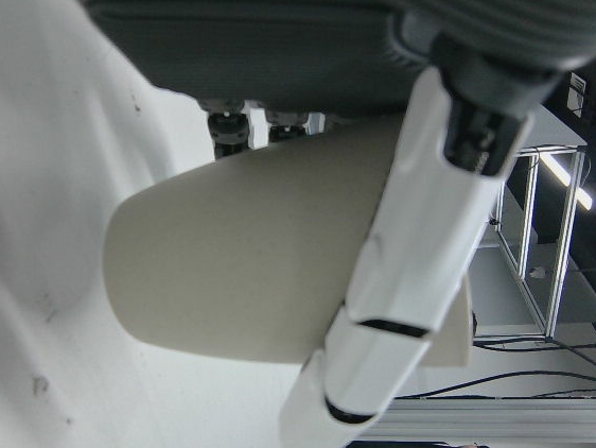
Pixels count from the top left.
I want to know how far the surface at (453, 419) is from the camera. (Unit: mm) 730 mm, roughly.
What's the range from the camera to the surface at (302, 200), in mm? About 111 mm from the camera.
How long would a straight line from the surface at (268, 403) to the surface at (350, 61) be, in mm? It's about 460 mm.
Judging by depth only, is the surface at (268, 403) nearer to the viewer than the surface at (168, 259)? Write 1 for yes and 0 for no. 0
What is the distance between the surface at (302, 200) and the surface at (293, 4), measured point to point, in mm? roughly 49 mm
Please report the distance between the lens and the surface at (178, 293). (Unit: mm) That's 124 mm.
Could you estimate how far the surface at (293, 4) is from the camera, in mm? Somewhere near 69 mm.
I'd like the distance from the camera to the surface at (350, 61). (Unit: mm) Approximately 81 mm.
